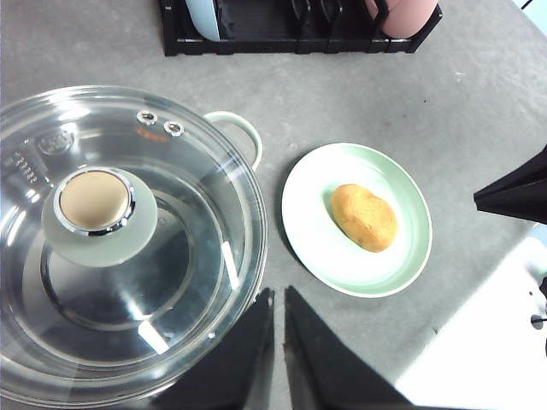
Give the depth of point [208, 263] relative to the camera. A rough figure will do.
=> That's 16 in.
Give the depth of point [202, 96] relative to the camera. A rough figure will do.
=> That's 21 in.
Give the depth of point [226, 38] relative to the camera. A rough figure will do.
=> That's 21 in.
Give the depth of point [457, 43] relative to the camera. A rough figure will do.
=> That's 28 in.
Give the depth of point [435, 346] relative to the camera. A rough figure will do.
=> That's 19 in.
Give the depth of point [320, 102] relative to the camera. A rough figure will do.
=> That's 23 in.
